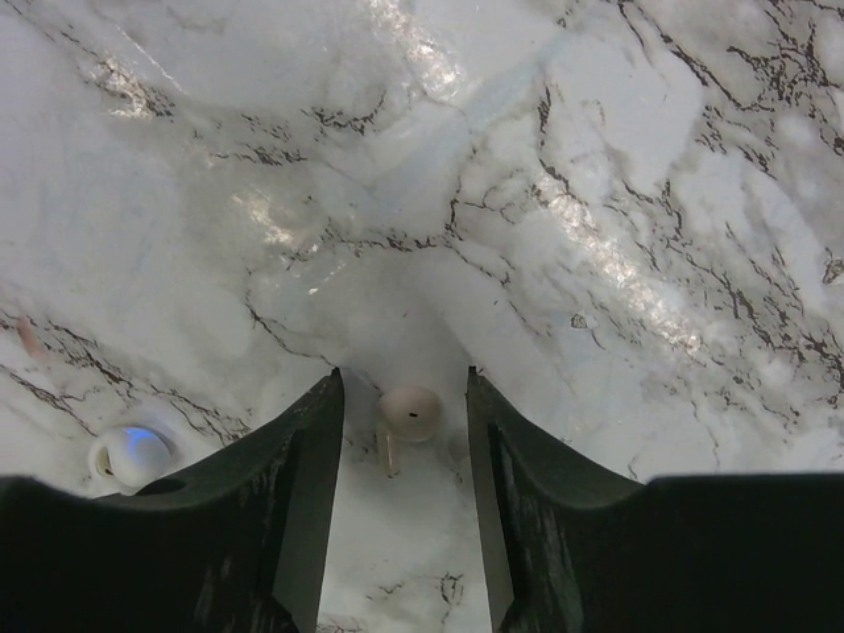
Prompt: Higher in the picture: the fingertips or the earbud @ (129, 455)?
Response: the fingertips

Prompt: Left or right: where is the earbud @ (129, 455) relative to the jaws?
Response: left

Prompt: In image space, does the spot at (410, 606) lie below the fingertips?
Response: yes

